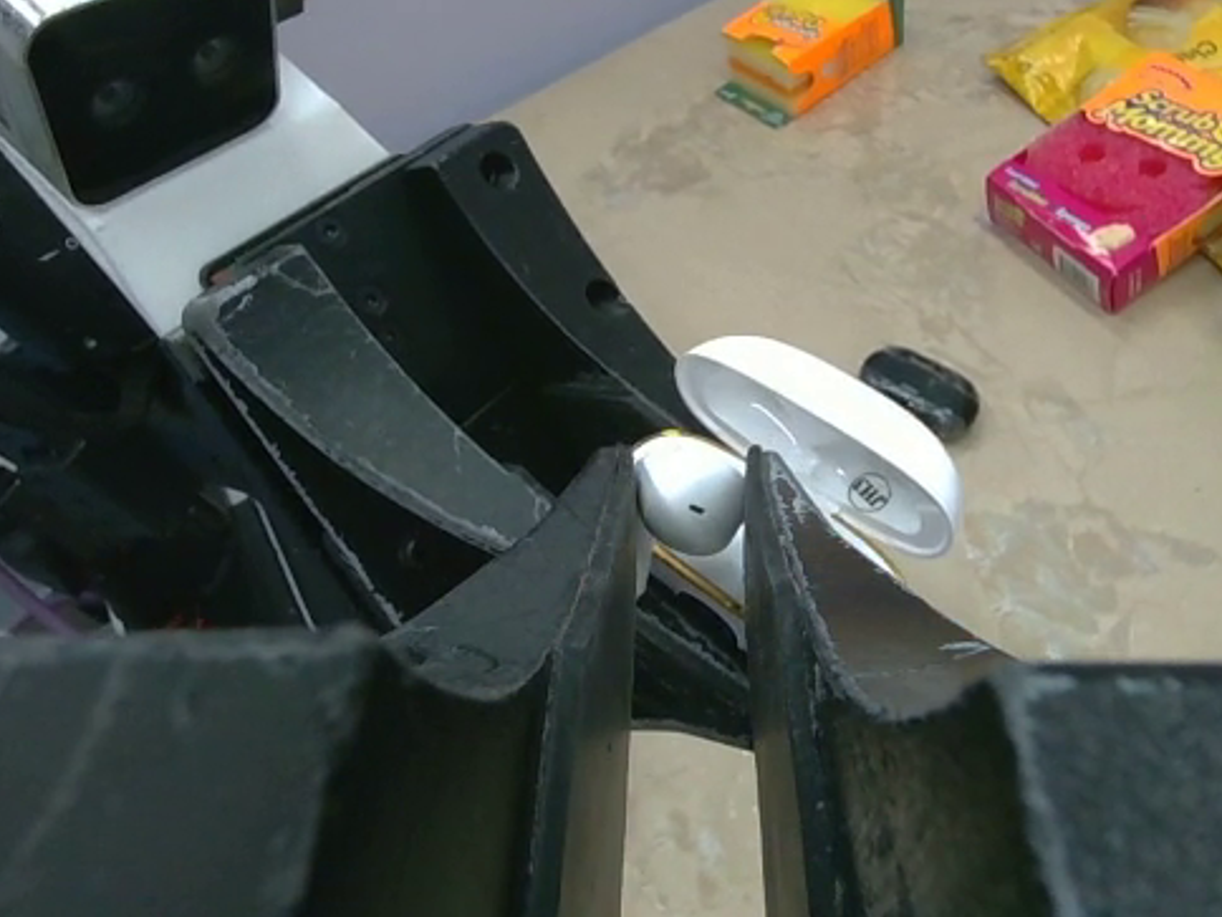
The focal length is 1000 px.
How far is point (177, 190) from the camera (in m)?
0.18
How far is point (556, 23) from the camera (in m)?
0.80
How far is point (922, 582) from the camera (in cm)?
47.7
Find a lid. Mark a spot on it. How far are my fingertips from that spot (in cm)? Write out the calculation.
Where the fingertips would meet: pixel (692, 471), depth ≈ 14.9 cm
Lid: pixel (859, 450), depth ≈ 15.3 cm
Forward = object depth - fingertip depth = 15.3 - 14.9 = 0.4 cm
Right of the fingertips ≈ 2.6 cm
Down from the fingertips ≈ -0.3 cm
Distance = √(forward² + right² + down²) = √(0.4² + 2.6² + (-0.3)²) = 2.6 cm
